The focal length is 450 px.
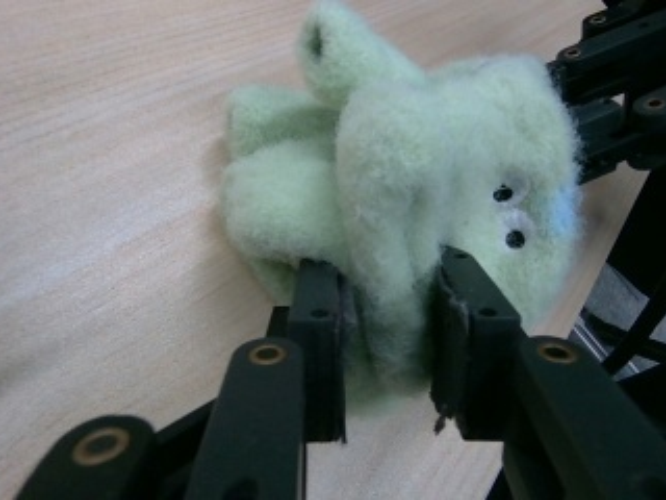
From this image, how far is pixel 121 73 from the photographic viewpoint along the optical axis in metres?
0.12

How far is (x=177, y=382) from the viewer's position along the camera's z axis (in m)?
0.10

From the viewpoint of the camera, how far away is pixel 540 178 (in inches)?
3.59

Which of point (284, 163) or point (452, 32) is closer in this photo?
point (284, 163)

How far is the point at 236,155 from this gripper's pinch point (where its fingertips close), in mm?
50

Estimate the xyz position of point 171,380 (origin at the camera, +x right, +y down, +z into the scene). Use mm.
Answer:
(-34, 28, 97)

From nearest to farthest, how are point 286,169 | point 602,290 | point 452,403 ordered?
1. point 452,403
2. point 286,169
3. point 602,290

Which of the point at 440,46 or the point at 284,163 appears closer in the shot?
the point at 284,163

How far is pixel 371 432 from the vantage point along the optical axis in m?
0.11

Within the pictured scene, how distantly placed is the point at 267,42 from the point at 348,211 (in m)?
0.10

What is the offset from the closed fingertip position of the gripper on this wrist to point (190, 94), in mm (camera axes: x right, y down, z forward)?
(-54, -50, 16)

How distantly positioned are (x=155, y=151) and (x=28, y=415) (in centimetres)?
6.5

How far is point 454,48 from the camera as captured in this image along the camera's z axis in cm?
20.4

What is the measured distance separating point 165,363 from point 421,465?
0.07 m

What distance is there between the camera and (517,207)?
9.5 cm

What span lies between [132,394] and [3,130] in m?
0.07

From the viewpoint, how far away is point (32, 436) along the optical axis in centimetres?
8.2

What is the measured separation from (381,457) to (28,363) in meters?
0.08

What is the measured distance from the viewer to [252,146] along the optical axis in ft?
0.36

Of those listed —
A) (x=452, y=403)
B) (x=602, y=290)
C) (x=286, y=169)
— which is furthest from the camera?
(x=602, y=290)

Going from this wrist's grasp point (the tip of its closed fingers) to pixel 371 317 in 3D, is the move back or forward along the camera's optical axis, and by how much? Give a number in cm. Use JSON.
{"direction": "back", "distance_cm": 2.6}

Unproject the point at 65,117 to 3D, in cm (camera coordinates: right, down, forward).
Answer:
(-6.4, -3.2, 10.9)

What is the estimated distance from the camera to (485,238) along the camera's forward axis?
9.6cm

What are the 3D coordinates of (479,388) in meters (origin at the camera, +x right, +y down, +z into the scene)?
(0.024, 0.022, 0.071)

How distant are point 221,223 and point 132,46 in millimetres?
57

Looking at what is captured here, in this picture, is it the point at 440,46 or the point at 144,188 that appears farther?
the point at 440,46

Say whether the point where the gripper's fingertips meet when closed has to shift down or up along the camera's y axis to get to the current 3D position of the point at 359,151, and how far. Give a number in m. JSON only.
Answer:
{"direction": "up", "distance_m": 0.023}
